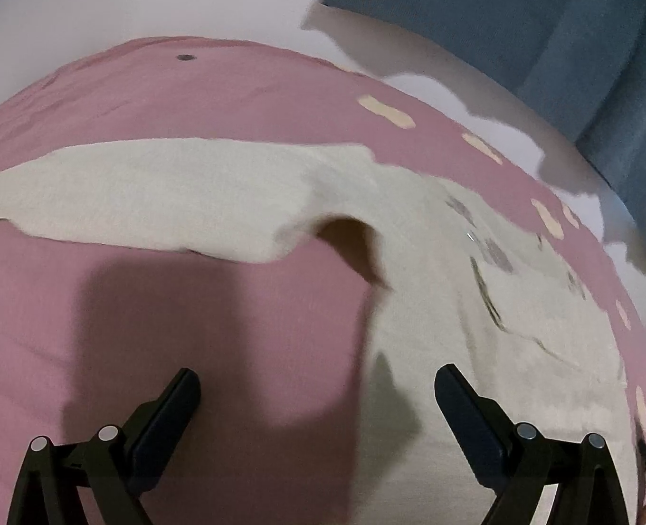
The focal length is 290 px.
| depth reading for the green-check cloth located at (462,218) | Not in frame. |
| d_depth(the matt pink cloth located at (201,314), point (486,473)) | 0.073m. |
